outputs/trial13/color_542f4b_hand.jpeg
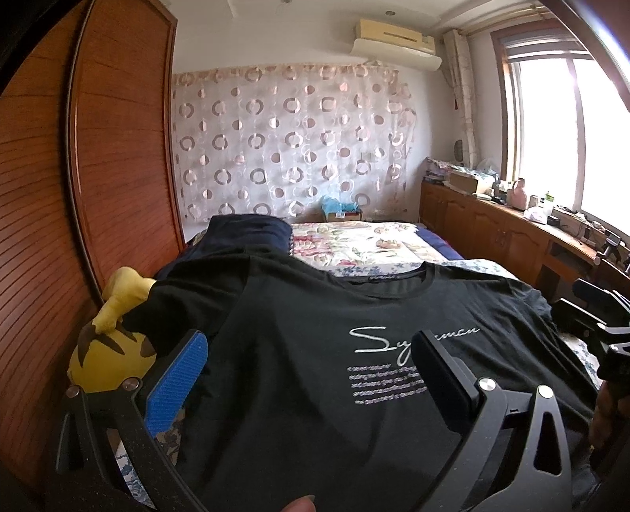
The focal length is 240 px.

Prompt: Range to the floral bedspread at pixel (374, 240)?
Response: 1324 mm

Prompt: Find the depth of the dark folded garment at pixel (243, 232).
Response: 391 mm

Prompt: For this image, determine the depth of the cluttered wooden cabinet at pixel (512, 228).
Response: 1166 mm

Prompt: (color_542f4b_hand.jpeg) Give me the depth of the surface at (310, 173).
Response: 2038 mm

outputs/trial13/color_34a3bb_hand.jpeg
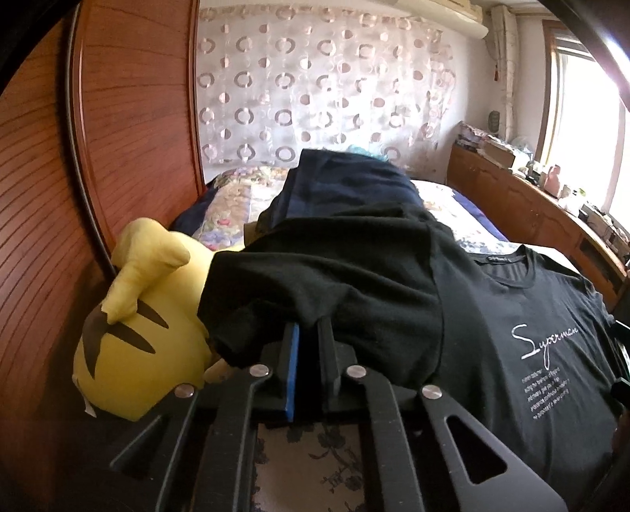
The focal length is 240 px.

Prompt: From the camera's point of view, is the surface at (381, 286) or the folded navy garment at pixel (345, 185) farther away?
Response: the folded navy garment at pixel (345, 185)

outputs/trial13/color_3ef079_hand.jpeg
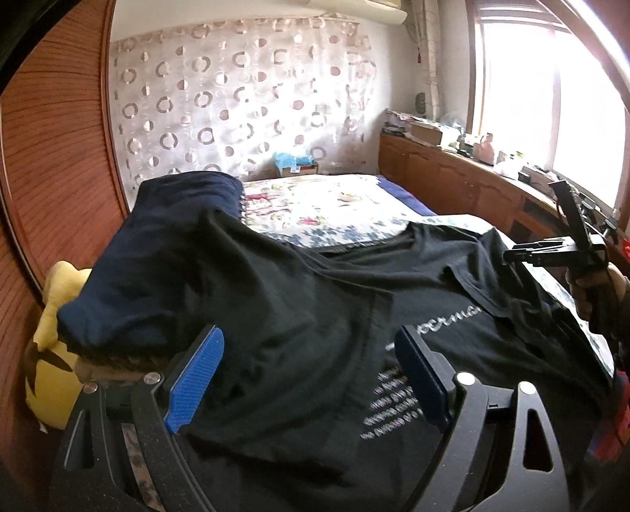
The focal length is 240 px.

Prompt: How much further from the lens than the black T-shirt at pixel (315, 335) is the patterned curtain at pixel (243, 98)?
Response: 1356 mm

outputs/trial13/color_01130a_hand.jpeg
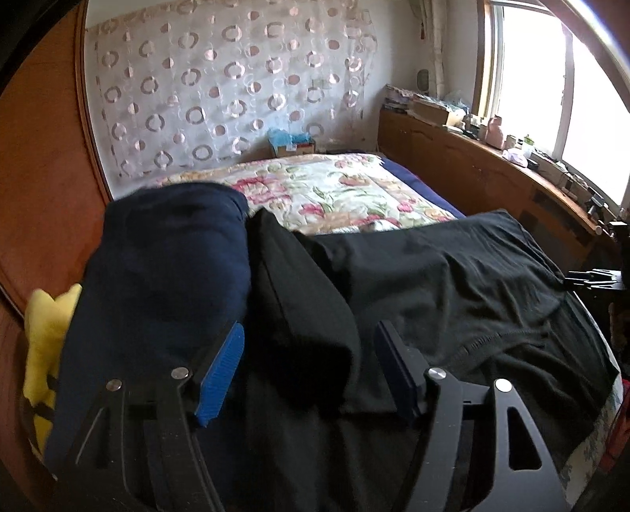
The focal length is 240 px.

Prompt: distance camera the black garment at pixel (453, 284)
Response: 251 mm

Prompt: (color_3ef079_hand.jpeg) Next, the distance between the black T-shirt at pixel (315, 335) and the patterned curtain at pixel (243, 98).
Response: 1947 mm

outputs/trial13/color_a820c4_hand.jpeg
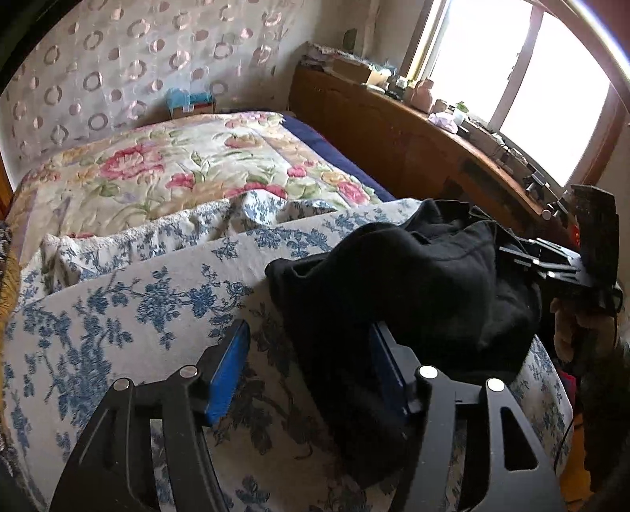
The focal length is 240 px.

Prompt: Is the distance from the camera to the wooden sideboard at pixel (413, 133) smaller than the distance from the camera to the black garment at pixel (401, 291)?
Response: no

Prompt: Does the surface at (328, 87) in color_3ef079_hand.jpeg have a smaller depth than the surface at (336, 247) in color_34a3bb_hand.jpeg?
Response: no

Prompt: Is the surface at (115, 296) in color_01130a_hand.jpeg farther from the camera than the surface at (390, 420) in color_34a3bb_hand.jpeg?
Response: yes

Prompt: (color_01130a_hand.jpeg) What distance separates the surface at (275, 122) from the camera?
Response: 1678 mm

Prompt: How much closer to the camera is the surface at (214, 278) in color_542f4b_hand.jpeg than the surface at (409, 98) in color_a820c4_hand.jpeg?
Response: 972 mm

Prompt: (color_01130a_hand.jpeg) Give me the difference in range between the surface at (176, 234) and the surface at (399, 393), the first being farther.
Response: 98 mm

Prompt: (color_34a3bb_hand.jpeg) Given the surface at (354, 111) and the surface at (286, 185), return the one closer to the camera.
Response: the surface at (286, 185)

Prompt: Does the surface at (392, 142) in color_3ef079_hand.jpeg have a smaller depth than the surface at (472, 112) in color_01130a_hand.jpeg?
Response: no

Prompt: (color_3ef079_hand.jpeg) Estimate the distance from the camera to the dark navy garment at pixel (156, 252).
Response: 195 mm

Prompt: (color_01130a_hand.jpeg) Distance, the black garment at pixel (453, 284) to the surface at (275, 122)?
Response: 1840 mm

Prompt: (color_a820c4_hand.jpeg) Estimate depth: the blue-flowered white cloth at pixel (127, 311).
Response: 129 mm

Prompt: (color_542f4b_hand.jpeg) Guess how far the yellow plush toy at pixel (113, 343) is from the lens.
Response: 342 mm

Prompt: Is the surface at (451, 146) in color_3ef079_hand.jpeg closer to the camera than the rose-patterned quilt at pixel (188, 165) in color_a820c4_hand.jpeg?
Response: no

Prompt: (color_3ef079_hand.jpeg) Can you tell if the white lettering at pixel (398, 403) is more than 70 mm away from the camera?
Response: yes

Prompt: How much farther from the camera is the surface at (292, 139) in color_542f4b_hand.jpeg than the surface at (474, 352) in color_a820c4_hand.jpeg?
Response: 1778 mm

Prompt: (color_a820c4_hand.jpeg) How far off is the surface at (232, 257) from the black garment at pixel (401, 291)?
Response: 125 mm

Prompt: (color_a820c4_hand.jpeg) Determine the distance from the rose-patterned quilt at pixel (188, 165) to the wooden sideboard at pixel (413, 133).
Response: 1088 mm

